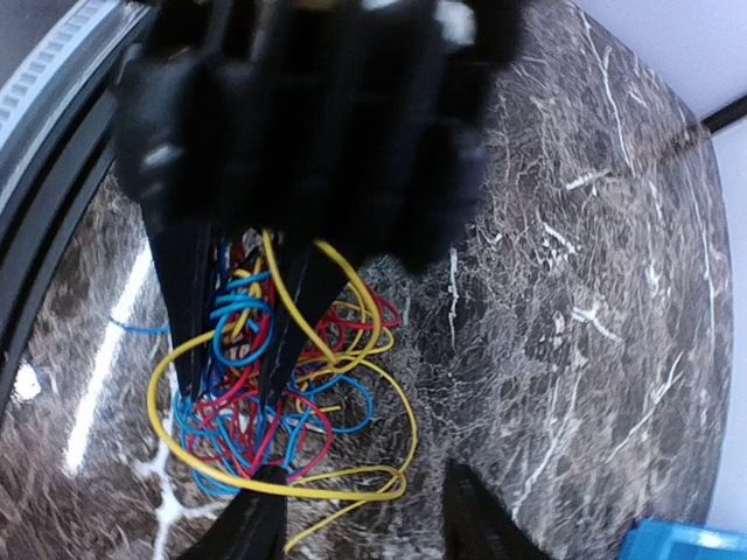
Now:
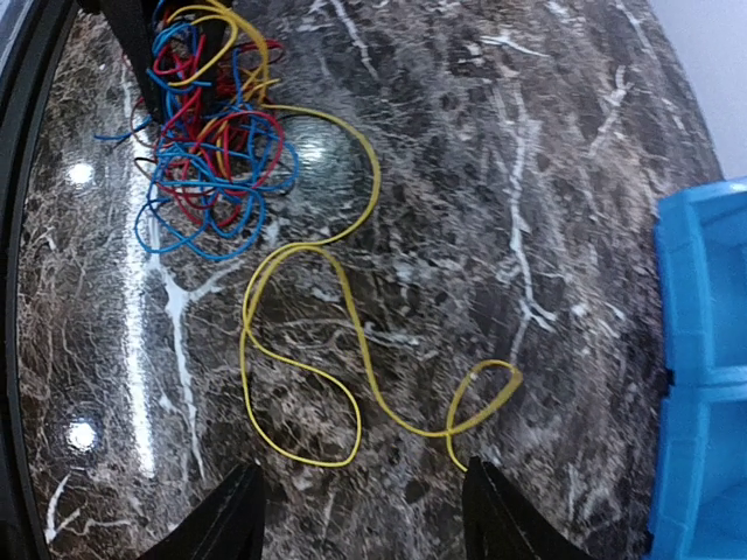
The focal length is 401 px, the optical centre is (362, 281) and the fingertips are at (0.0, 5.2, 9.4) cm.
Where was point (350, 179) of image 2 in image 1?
[380, 456]
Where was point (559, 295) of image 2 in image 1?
out of view
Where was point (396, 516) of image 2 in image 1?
out of view
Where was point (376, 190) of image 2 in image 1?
[399, 473]
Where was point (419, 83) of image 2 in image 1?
[491, 360]
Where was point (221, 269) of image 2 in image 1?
[223, 501]
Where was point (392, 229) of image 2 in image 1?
[397, 513]
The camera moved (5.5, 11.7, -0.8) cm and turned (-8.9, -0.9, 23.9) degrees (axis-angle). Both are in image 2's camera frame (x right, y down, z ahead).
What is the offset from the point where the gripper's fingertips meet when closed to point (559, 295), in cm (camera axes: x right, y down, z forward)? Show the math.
Match in image 1: out of view, so can't triangulate
Depth ≈ 25.9 cm
Right of the camera ≈ 13.9 cm
Down from the camera ≈ 1.0 cm
Offset = (right, down, depth) - fingertips = (13.9, 1.0, 25.9) - (0.0, 5.2, 9.4) = (13.9, -4.2, 16.5) cm
Between the fingers? no
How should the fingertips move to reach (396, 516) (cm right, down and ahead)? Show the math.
Match in image 1: out of view, so can't triangulate
Depth ≈ 21.1 cm
Right of the camera ≈ 2.0 cm
Down from the camera ≈ 14.0 cm
Offset = (right, down, depth) - fingertips = (2.0, 14.0, 21.1) - (0.0, 5.2, 9.4) = (2.0, 8.8, 11.7) cm
Between the fingers? no
